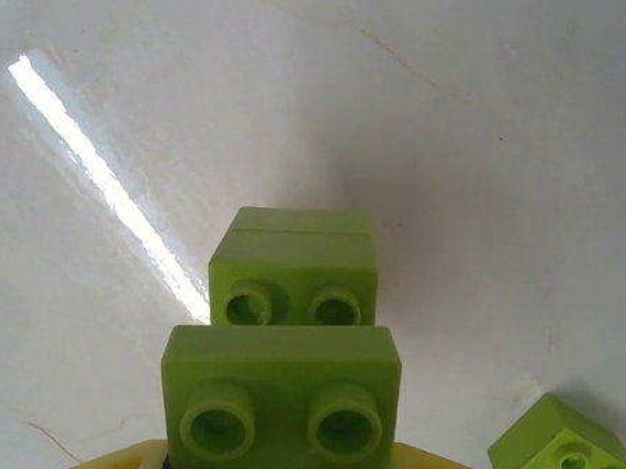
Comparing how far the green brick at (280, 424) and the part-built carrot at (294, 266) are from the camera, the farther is the part-built carrot.
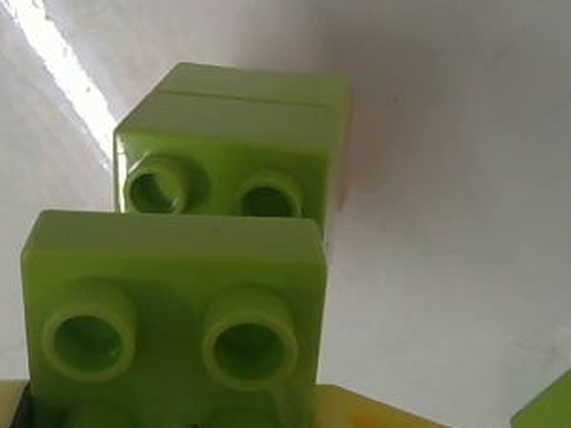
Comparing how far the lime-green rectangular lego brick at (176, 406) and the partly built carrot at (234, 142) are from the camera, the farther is the partly built carrot.
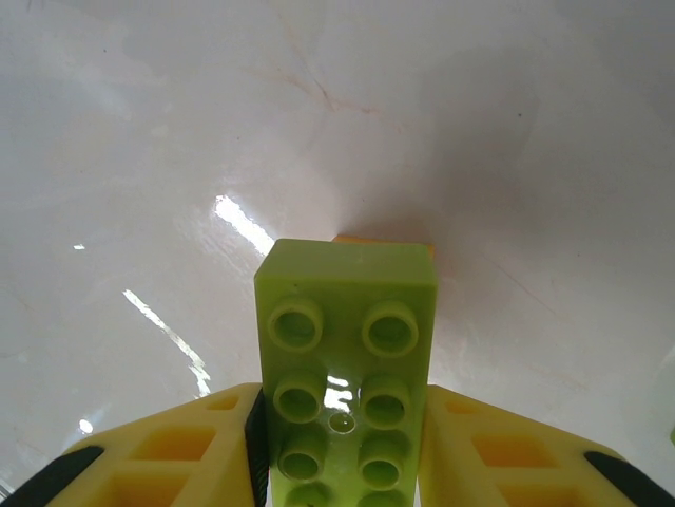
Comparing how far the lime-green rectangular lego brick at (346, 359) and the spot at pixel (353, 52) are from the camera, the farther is the spot at pixel (353, 52).
